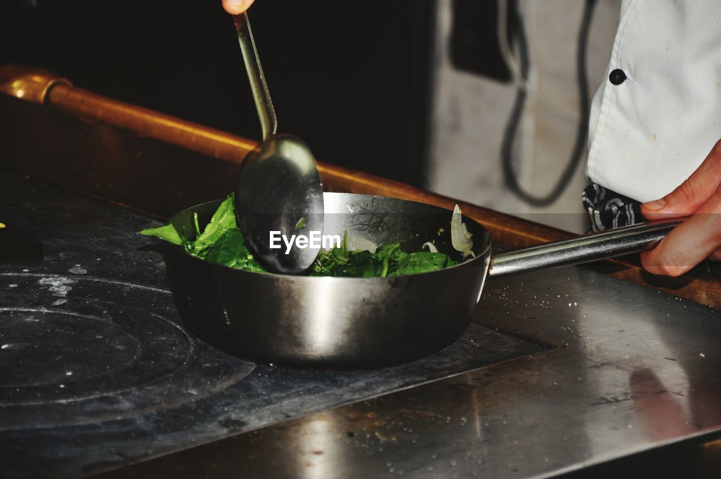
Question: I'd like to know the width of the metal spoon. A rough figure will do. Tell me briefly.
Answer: Looks like 2 inches.

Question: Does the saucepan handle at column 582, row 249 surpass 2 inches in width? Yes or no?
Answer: No.

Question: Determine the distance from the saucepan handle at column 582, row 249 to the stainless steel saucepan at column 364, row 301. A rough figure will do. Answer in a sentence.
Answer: It's about 7 inches.

